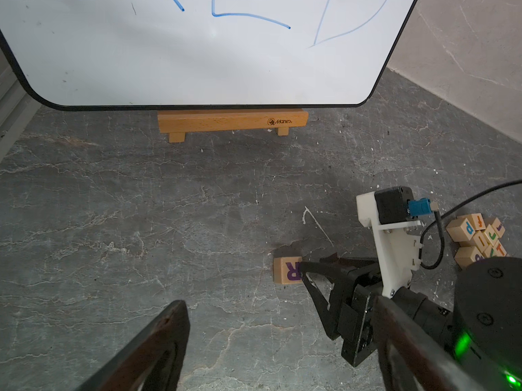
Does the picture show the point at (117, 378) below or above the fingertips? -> below
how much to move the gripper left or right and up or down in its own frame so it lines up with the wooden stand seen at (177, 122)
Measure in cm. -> 11.4 left / 3.1 up
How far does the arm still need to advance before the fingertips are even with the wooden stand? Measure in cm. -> 19.5
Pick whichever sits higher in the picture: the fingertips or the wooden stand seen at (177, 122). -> the wooden stand seen at (177, 122)
